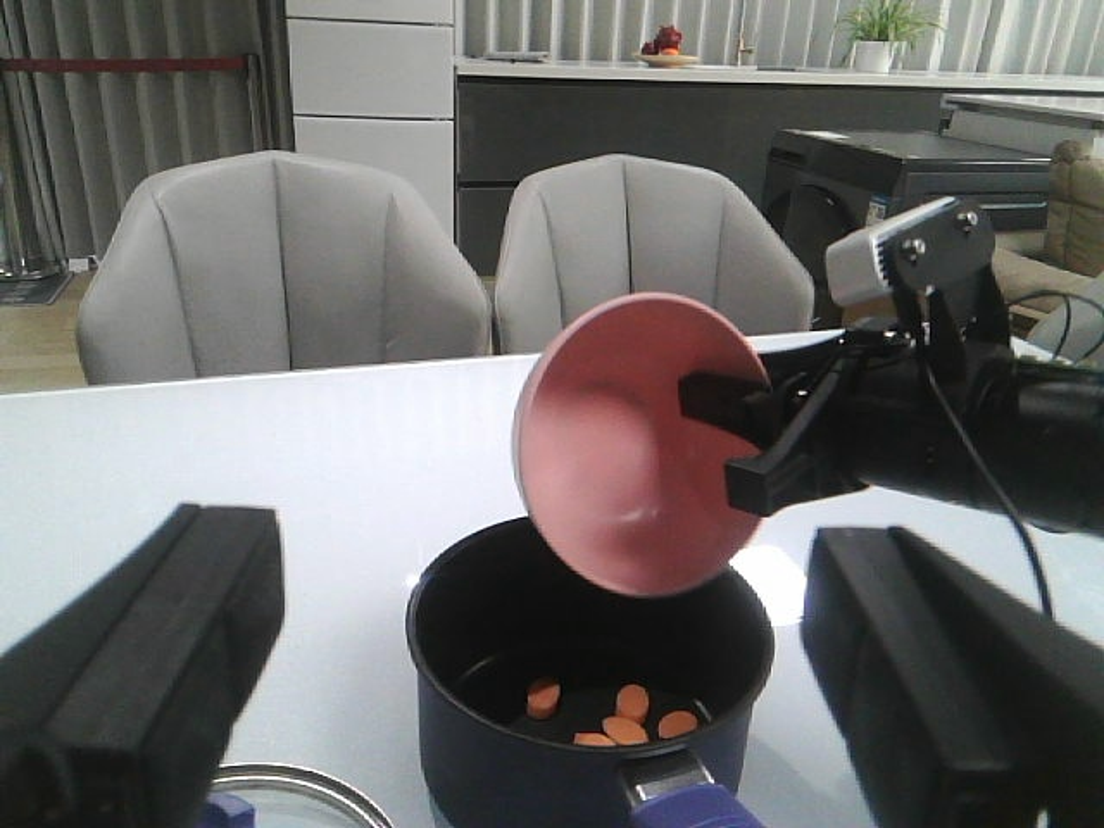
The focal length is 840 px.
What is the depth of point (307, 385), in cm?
84.1
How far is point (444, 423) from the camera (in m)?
0.779
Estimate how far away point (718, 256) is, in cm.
126.9
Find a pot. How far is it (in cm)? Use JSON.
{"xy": [501, 616], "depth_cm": 47.7}
